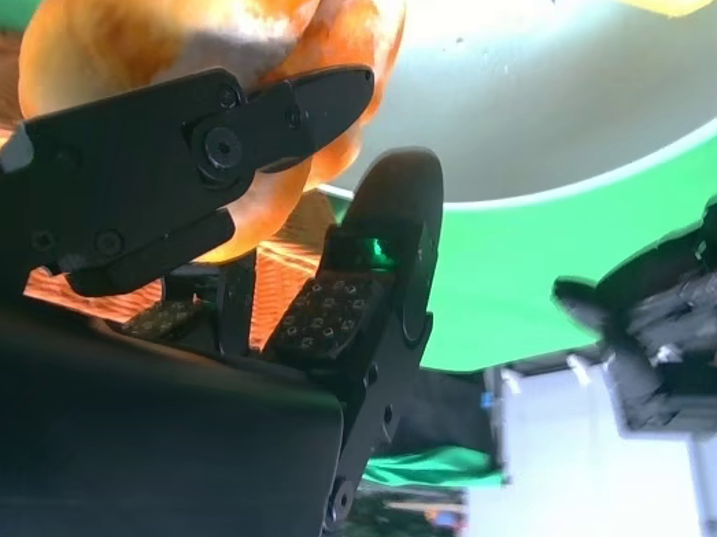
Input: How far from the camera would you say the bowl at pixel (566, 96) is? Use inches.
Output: approx. 8.3 in
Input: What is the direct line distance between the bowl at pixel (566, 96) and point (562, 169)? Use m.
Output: approx. 0.032 m
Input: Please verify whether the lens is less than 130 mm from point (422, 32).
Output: nope
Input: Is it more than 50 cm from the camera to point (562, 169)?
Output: nope
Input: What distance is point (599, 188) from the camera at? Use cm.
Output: approx. 34.8 cm
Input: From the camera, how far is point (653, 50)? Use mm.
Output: approx. 185 mm
